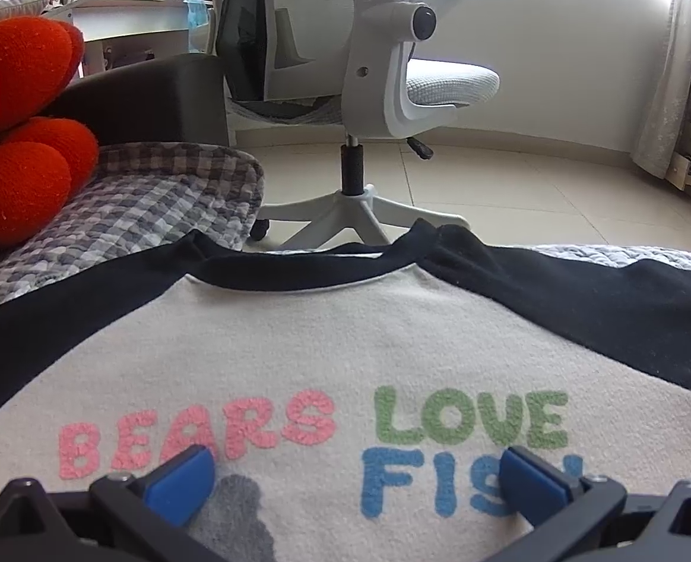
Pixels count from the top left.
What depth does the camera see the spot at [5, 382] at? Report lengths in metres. 0.164
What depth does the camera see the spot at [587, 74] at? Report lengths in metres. 1.755
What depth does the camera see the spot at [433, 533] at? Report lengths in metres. 0.119
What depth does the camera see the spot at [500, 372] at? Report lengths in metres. 0.177
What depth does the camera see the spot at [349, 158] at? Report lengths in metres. 0.969
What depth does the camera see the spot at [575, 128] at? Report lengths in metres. 1.906
